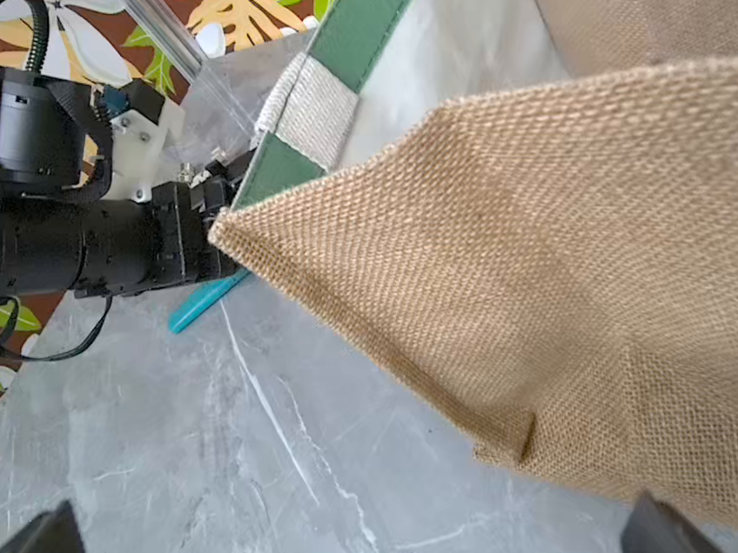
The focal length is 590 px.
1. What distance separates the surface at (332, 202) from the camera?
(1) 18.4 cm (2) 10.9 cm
(1) 18.4 cm
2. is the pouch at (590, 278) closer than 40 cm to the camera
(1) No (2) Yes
(2) Yes
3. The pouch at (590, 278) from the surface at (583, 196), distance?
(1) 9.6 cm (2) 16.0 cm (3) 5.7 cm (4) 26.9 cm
(3) 5.7 cm
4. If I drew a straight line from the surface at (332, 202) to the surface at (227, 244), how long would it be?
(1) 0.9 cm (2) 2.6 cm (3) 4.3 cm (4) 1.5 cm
(3) 4.3 cm
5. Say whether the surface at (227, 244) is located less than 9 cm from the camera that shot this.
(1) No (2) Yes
(1) No
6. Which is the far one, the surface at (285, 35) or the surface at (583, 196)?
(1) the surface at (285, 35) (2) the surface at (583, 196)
(1) the surface at (285, 35)
